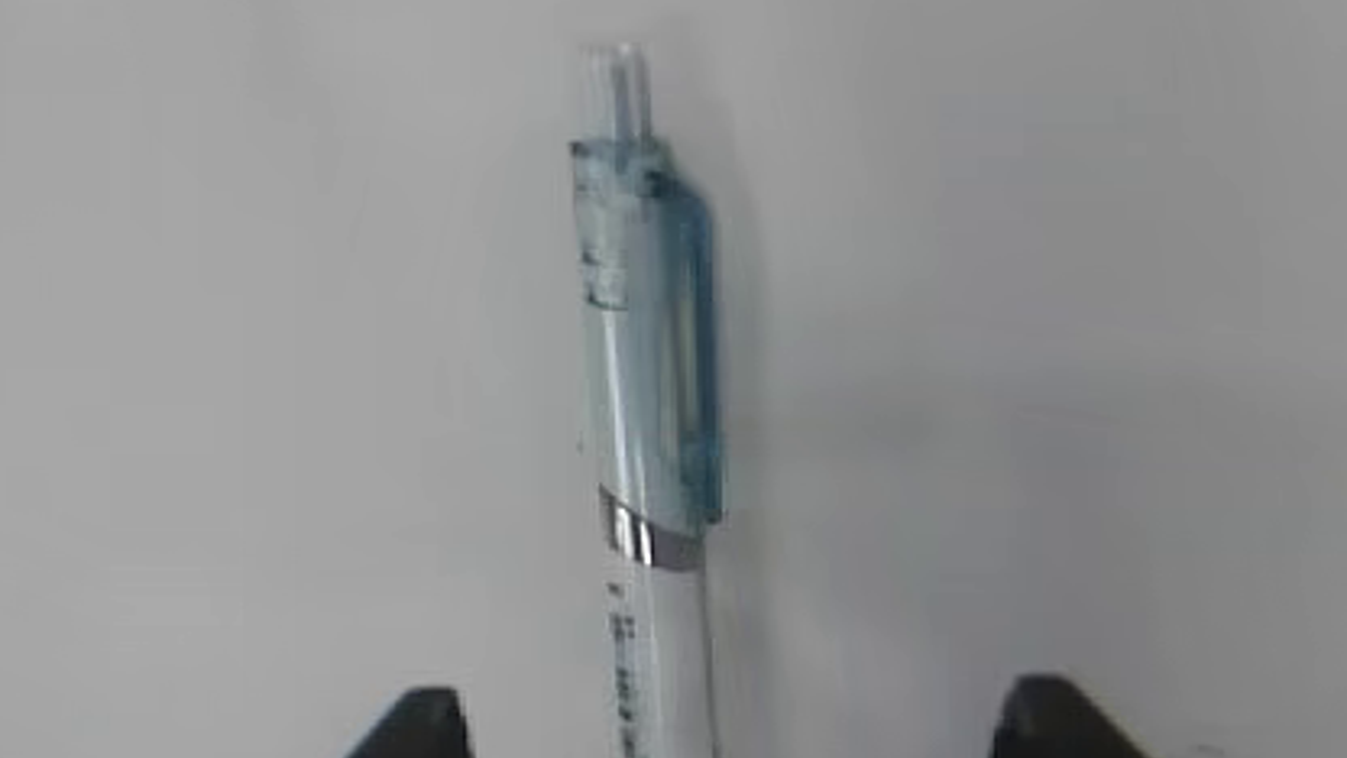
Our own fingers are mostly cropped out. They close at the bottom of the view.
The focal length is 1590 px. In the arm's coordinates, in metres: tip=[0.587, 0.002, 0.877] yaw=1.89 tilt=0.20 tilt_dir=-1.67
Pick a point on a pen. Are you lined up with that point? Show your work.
Pen: at (649, 309)
Going straight down, the gripper lands at: (827, 385)
Error right in the picture ≈ -0.021 m
Error up in the picture ≈ 0.011 m
Picture right, in the arm's axes = (cos(yaw), sin(yaw)) = (cos(1.89), sin(1.89)) = (-0.314, 0.949)
Picture up, in the arm's axes = (-sin(yaw), cos(yaw)) = (-0.949, -0.314)
Move = error right · picture right + error up · picture up = -0.021 · (-0.314, 0.949) + 0.011 · (-0.949, -0.314) = (-0.004, -0.023) m
New position = tip + move = (0.587, 0.002) + (-0.004, -0.023) = (0.583, -0.021) m
Distance to move = √((-0.004)² + (-0.023)²) = 0.023 m
Lined up (within 0.02 m)? 0.023 ≥ 0.02, so no
